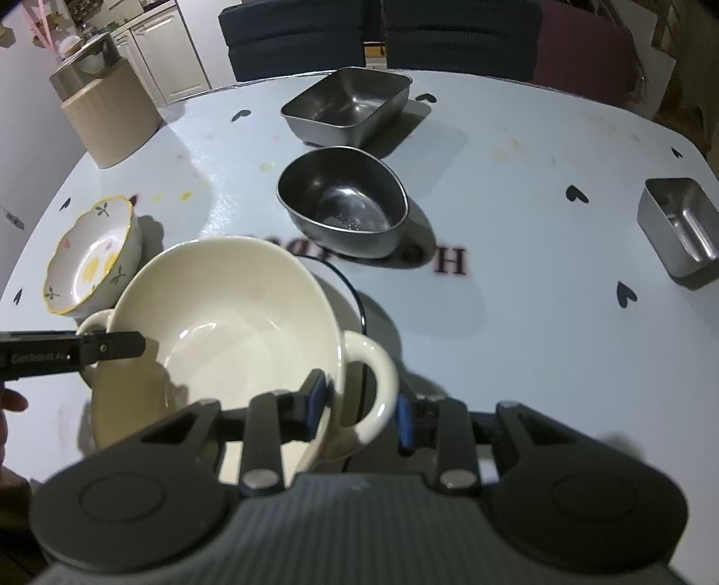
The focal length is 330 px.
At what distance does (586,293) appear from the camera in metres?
0.241

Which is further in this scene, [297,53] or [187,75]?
[187,75]

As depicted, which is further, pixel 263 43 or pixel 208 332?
pixel 263 43

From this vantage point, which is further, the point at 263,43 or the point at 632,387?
the point at 263,43

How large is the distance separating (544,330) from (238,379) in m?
0.224

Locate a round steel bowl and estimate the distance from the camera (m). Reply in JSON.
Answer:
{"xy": [344, 207], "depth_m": 0.286}

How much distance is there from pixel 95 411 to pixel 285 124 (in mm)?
390

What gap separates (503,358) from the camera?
229 millimetres

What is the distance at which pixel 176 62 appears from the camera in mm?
1525

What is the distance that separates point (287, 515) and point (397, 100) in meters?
0.391

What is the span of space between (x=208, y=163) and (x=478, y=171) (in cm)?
32.9

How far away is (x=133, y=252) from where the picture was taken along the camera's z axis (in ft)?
0.925

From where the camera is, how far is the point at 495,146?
32.6 centimetres

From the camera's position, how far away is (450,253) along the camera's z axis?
27.3 centimetres

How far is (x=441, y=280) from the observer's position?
263 millimetres

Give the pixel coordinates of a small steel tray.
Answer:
(679, 225)

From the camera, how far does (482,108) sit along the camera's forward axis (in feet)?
1.184

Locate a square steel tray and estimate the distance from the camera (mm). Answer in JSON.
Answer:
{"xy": [348, 104], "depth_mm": 370}

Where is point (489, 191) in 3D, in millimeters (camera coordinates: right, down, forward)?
(124, -115, 298)

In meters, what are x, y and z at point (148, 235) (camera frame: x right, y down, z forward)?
(-0.254, -0.088, 0.331)
